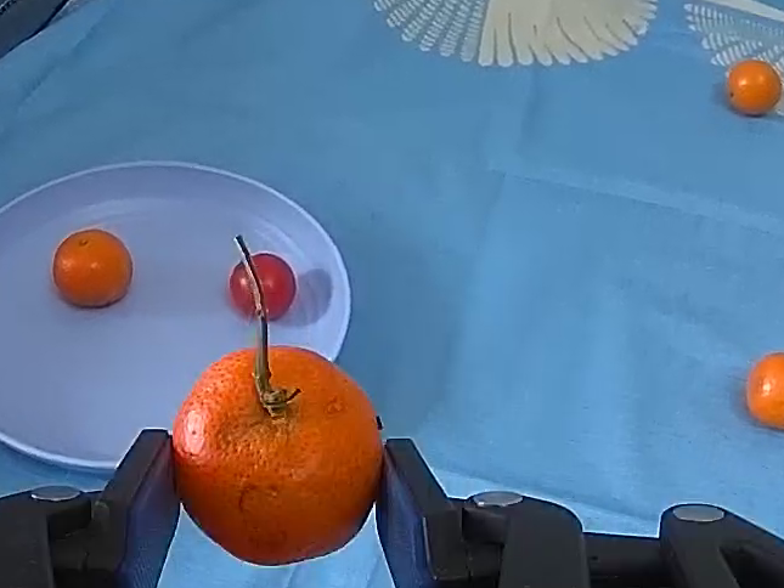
Operator: From the camera's viewpoint, should the small orange fruit at [90, 265] be moved right or left to close the sideways gap to the red tomato at [278, 281]?
[A] right [B] left
Robot: [A]
Operator: Turn this picture through a half turn: is the tangerine at [751, 84] then on the left or right of it?
[A] left [B] right
Robot: [A]
Operator: Would it be a mistake to describe the tangerine at [751, 84] as being to the left of the small orange fruit at [90, 265] in this photo?
[A] no [B] yes
Robot: [B]
Operator: Scanning upward from the bottom edge of the image, which of the red tomato at [278, 281] or the tangerine at [751, 84] do you hit last?
[A] the tangerine [B] the red tomato
Robot: [A]
